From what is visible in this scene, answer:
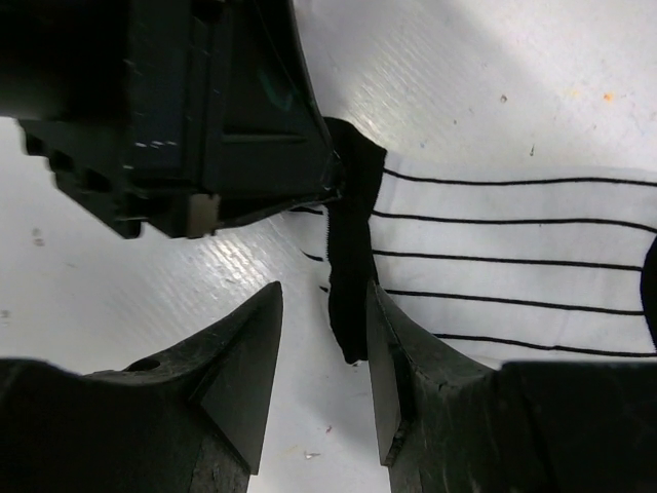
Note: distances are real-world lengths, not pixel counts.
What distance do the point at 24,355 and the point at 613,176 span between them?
11.10 inches

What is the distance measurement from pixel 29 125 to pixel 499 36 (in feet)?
0.579

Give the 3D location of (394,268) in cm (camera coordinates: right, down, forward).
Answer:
(2.5, 1.1, 17.8)

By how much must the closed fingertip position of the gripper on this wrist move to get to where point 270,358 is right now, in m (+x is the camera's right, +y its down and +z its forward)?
(-0.015, 0.017, -0.024)

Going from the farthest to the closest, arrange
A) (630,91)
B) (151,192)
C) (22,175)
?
(22,175) → (630,91) → (151,192)

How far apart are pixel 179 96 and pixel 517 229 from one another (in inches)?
5.84

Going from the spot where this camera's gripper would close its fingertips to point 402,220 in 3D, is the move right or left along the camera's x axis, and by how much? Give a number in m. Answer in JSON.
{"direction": "right", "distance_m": 0.034}

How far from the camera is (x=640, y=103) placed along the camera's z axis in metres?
0.170

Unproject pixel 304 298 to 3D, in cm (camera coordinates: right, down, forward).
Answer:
(-1.5, 2.4, 18.2)

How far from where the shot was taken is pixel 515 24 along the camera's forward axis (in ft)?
0.568

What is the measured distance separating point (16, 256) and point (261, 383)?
0.158 metres

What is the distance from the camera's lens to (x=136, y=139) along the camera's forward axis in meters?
0.071

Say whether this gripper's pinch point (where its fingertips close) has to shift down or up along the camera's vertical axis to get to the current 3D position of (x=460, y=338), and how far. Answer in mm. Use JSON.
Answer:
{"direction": "down", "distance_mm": 23}

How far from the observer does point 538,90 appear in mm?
173

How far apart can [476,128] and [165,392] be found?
16.3 centimetres

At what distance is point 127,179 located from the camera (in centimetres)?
7.2

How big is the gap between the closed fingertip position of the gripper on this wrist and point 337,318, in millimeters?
33

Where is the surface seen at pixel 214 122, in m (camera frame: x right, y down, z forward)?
(-0.026, -0.025, 0.084)

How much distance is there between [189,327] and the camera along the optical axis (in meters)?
0.186

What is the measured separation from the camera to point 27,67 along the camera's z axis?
2.68 inches

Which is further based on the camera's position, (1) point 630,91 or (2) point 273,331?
(1) point 630,91

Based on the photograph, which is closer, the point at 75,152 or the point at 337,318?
the point at 75,152

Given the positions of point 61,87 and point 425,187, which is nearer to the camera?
point 61,87

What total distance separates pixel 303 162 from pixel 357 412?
0.371 feet

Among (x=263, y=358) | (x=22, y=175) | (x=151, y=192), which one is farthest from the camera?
(x=22, y=175)

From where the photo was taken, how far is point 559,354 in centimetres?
17.4

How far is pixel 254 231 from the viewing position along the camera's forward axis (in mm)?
183
